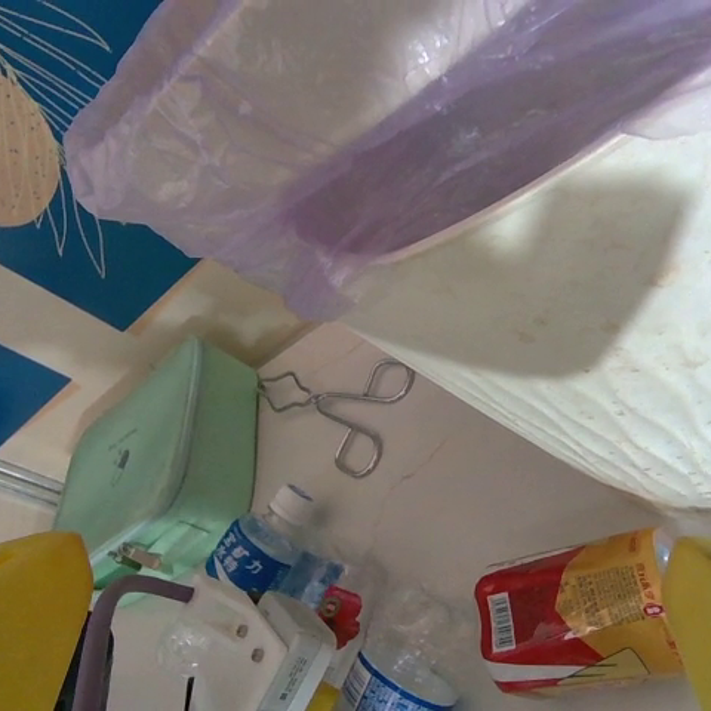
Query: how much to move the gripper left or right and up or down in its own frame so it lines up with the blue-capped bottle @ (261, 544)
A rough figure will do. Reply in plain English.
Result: In the gripper frame, pointing the fingers straight at the blue-capped bottle @ (261, 544) calls for a shift of 8 cm left and 24 cm down.
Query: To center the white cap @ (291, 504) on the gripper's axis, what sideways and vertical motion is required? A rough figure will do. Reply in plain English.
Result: In the gripper frame, pointing the fingers straight at the white cap @ (291, 504) calls for a shift of 7 cm left and 24 cm down.
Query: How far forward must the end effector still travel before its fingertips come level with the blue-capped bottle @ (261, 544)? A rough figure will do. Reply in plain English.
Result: Ignoring sideways offset, the blue-capped bottle @ (261, 544) is ahead of the fingertips along the gripper's axis by 24 cm.
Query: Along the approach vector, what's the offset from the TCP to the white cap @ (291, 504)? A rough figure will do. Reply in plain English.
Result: Along the gripper's pointing direction, the white cap @ (291, 504) lies ahead of the fingertips by 29 cm.
